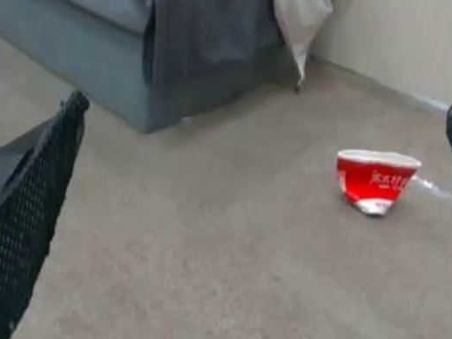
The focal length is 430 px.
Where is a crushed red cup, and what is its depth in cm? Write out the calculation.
Position in the image: (374, 179)
Endpoints: (339, 180), (406, 186)
Span in pixels = √((406 - 339)² + (186 - 180)²) = 67 px
Actual span ≈ 12.2 cm
Depth = focal length × actual span / span in pixels = 430 × 12.2 / 67 = 78.3 cm
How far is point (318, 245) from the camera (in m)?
0.700
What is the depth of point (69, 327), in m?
0.524
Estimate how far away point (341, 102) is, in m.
1.177
